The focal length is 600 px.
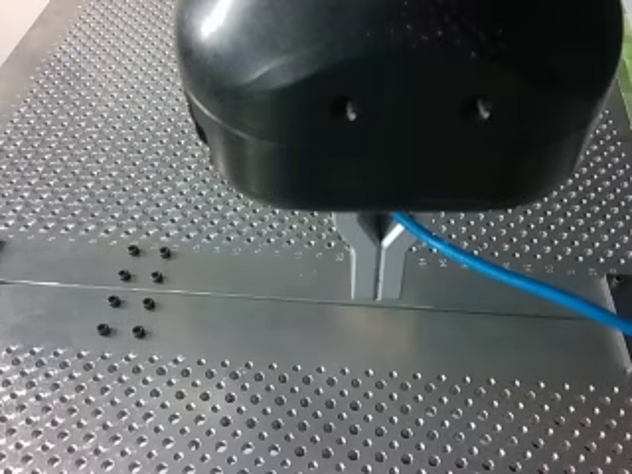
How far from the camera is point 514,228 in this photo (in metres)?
0.602

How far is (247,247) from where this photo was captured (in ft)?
1.919

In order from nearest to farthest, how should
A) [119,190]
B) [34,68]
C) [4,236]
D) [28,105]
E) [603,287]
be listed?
[603,287], [4,236], [119,190], [28,105], [34,68]

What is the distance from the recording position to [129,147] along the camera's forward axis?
686mm

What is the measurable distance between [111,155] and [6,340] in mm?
244

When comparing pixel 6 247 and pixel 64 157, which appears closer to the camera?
pixel 6 247

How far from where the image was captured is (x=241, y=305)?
539 millimetres

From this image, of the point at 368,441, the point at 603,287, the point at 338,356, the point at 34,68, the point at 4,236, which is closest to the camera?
the point at 368,441

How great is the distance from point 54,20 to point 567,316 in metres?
0.782

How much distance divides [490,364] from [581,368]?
0.075 metres

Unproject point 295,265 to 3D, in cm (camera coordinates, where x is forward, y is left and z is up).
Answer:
(56.9, 2.0, -2.7)

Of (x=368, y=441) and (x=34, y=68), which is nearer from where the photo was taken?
(x=368, y=441)

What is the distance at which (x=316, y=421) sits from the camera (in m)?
0.463

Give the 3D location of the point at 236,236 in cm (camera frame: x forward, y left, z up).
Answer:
(59.6, 7.9, 0.1)

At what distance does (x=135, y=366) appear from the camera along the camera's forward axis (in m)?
0.497

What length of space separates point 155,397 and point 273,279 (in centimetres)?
14.9

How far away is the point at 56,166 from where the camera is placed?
66.4 centimetres

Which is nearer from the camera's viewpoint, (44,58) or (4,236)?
(4,236)

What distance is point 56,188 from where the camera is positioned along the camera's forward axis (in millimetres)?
641

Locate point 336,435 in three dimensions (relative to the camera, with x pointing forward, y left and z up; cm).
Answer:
(45.5, -1.6, -15.2)

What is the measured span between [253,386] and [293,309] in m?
0.082

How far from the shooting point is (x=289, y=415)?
0.471 metres

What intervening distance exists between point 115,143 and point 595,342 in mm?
539
